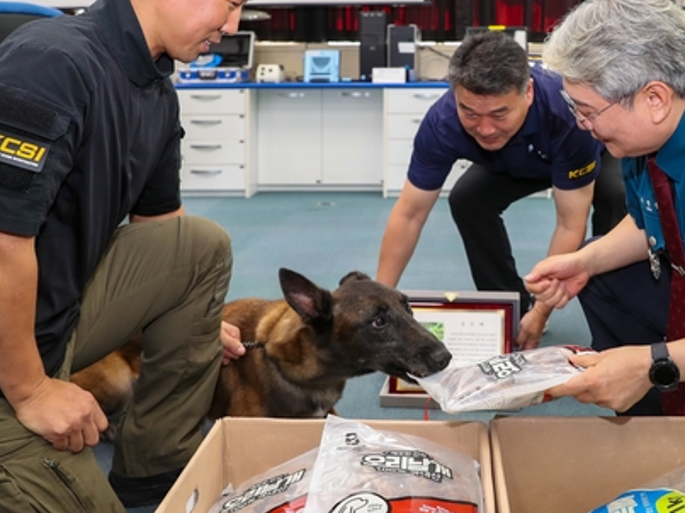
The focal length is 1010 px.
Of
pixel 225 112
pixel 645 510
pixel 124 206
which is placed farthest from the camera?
pixel 225 112

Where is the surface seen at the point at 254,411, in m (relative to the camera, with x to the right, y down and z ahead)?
(-0.19, 0.34, 2.26)

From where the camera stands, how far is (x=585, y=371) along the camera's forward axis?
56.3 inches

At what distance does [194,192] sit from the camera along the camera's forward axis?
7738 mm

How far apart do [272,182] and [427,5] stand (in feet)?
6.87

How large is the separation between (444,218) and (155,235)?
4558 mm

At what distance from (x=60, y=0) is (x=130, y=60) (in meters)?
7.27

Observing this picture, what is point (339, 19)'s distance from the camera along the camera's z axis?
887 centimetres

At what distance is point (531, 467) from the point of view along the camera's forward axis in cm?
152

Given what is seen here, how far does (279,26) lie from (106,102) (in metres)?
7.55

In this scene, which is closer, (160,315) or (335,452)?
(335,452)

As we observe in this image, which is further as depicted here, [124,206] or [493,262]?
[493,262]

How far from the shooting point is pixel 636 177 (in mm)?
1746

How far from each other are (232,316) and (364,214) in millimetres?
4159

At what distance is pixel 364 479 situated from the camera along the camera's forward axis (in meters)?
1.31

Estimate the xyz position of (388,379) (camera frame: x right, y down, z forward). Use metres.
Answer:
(0.13, 0.34, 2.81)

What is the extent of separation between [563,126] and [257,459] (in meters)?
1.56

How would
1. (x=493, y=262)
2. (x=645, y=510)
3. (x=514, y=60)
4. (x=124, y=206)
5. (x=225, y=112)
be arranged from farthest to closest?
(x=225, y=112) → (x=493, y=262) → (x=514, y=60) → (x=124, y=206) → (x=645, y=510)

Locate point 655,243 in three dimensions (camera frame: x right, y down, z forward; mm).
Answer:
(555, -23, 1761)

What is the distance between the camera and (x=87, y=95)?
1488 millimetres

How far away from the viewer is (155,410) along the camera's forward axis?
6.64 feet

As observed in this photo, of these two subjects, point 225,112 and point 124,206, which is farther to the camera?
point 225,112

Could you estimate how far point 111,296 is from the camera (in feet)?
6.02
